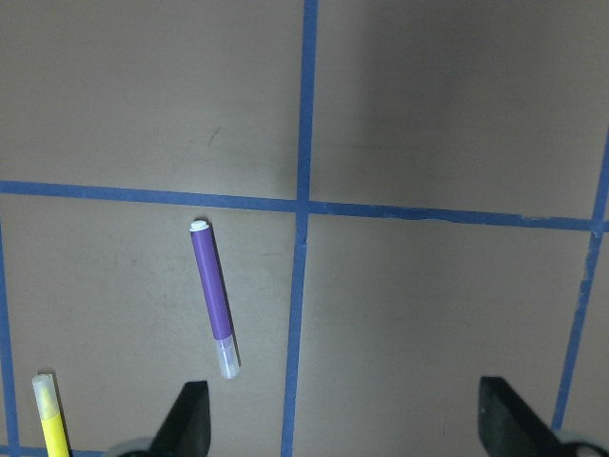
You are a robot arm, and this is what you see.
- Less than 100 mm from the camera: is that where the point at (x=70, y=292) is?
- Nope.
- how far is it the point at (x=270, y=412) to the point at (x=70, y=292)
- 197 mm.
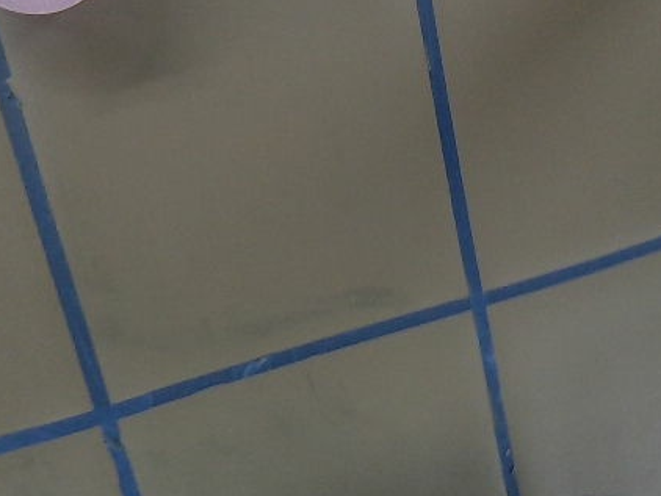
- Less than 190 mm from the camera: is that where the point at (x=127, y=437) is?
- Nope.
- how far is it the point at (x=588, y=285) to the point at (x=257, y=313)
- 227 mm.
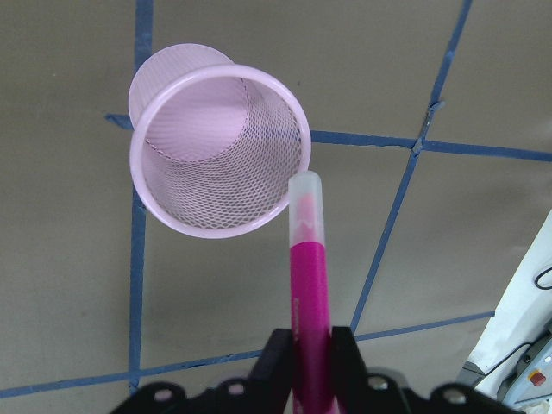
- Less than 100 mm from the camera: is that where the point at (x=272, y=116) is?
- Nope.
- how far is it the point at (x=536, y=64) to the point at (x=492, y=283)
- 283 mm.
